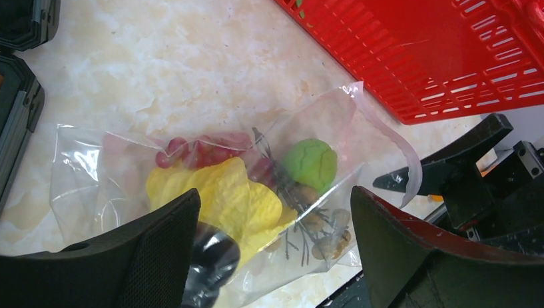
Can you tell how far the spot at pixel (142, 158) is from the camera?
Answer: The spot at pixel (142, 158) sits about 30.7 cm away.
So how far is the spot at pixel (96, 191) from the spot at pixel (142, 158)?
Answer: approx 5.4 cm
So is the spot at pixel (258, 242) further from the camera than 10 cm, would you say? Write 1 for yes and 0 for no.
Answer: 1
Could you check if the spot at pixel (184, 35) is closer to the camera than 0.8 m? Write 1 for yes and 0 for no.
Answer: 1
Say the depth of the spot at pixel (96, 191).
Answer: 28.5 cm.
